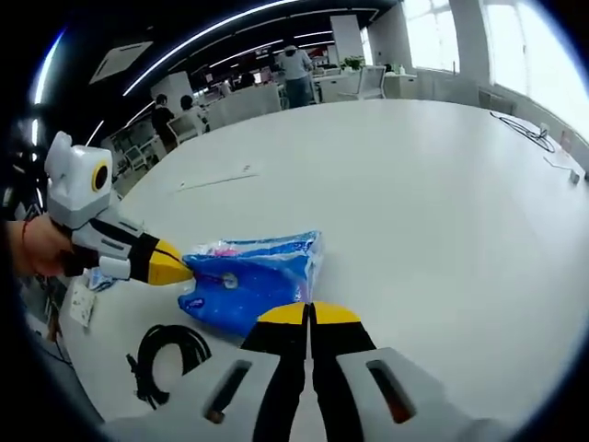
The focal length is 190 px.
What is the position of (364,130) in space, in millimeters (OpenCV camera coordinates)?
(151, -211, 441)

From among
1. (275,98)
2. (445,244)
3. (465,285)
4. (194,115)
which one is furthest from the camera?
(194,115)

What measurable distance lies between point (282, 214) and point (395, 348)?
0.210 metres

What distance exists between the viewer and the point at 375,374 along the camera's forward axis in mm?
45

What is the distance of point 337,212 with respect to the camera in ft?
0.800

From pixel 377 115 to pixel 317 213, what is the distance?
0.468 meters

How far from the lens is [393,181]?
267 millimetres

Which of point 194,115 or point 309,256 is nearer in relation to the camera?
point 309,256

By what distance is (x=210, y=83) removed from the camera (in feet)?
8.365

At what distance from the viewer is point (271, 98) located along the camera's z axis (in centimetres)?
90.8

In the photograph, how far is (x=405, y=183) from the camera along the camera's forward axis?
10.18 inches

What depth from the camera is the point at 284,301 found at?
0.128 m

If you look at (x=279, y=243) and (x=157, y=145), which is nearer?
(x=279, y=243)

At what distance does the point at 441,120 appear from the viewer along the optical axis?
17.82 inches

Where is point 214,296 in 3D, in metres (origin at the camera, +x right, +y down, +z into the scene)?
(-0.078, 0.071, 0.146)

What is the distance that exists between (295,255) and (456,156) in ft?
1.223

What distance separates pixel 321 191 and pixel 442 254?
184mm
